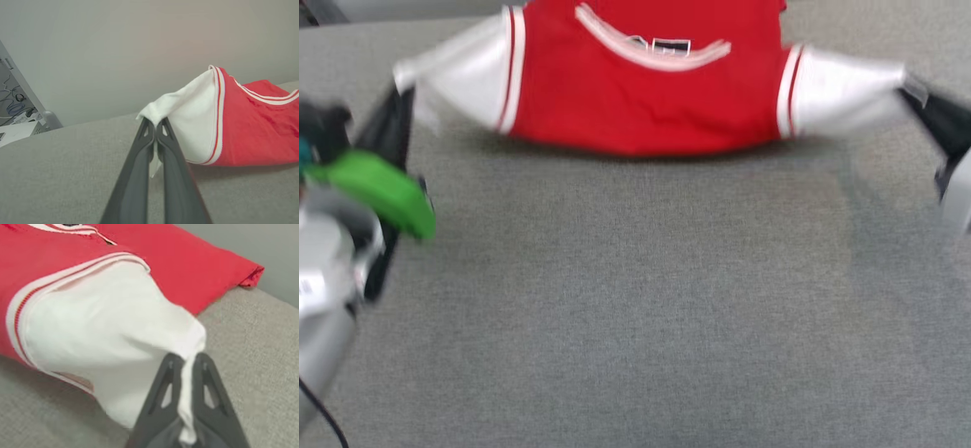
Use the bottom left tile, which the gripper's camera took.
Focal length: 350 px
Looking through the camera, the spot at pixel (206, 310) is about 30.0 cm away.
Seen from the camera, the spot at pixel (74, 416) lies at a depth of 22.7 cm.
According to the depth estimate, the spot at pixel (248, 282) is 34.3 cm from the camera.
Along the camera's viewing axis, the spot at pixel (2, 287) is 17.4 cm out.
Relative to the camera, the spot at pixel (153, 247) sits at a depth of 32.3 cm.
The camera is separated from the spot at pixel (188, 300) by 29.3 cm.
